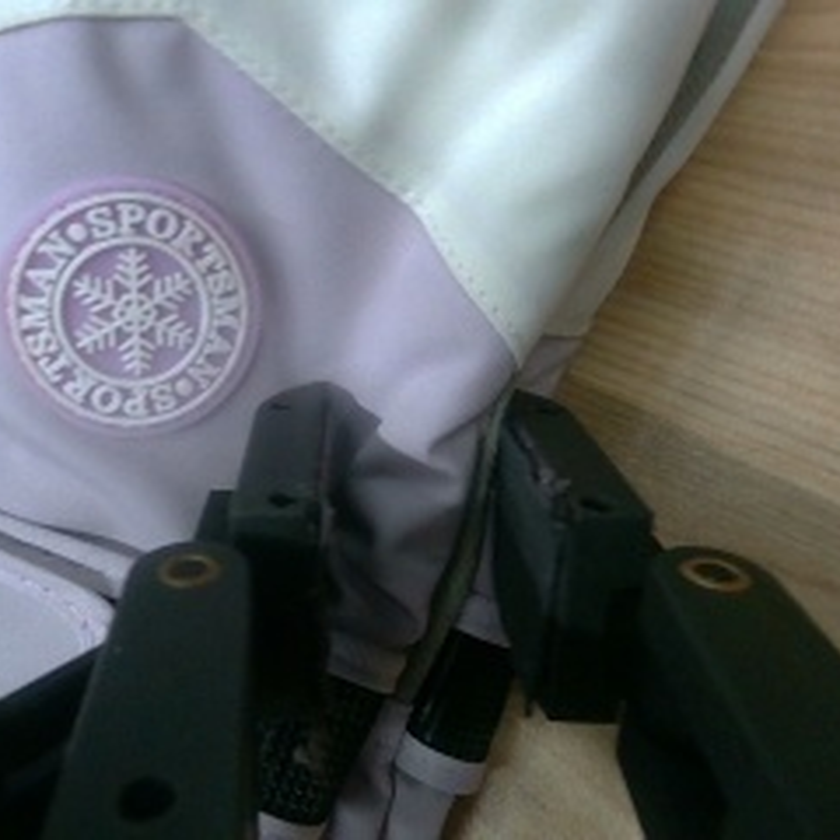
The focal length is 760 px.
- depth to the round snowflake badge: 95 millimetres.
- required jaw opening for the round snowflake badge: 31 millimetres.
